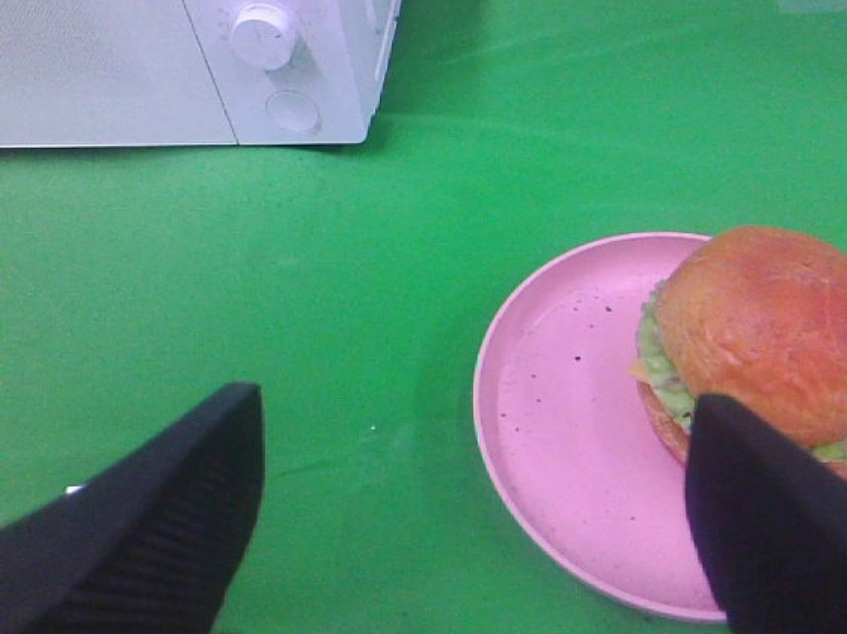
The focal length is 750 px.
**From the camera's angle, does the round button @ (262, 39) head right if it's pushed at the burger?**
Yes

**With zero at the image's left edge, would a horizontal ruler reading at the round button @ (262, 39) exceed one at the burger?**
No

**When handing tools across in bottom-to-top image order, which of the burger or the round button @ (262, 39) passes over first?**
The burger

